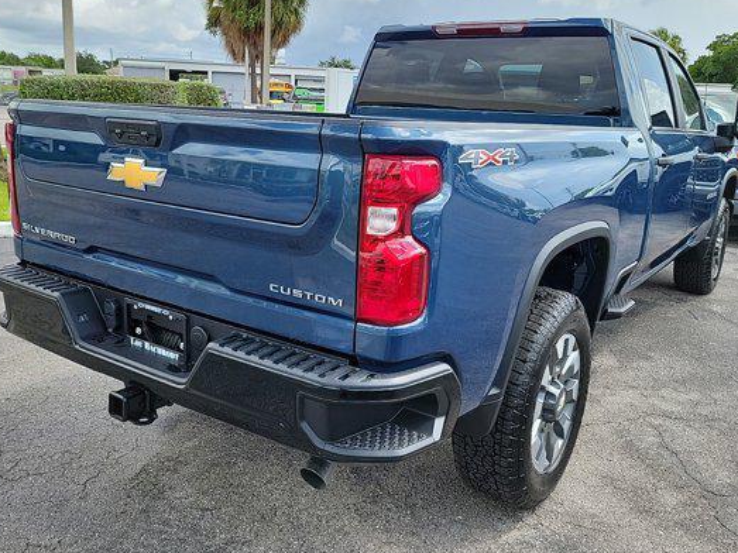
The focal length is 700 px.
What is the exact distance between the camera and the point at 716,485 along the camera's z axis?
313 centimetres

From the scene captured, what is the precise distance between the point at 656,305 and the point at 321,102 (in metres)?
38.8

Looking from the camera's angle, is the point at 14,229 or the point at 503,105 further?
the point at 503,105

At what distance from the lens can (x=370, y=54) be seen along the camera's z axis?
4428 millimetres

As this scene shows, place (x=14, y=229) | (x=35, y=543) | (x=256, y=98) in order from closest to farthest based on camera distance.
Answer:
(x=35, y=543)
(x=14, y=229)
(x=256, y=98)

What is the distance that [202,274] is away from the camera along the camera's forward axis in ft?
7.77

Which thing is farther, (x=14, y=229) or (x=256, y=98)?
(x=256, y=98)

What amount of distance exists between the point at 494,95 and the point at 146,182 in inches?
86.8

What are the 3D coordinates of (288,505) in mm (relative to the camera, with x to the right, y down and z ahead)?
(-323, 917, 2831)

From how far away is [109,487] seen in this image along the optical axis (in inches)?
114

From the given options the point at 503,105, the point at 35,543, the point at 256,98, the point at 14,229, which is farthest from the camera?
the point at 256,98

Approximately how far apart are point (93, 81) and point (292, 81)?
47665 mm

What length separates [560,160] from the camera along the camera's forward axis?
8.61 ft

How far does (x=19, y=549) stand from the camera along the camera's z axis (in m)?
2.49

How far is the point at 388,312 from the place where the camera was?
1976mm

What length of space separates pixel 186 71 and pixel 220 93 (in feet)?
132

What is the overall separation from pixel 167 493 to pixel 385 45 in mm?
2903

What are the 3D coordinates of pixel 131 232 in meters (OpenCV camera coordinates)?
(-0.86, -0.16, 2.53)

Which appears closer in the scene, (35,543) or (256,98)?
(35,543)

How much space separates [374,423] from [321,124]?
89cm

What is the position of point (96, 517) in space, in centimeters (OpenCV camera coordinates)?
(-104, 92, 270)

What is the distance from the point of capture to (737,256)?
8350 millimetres

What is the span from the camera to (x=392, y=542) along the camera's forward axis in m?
2.63
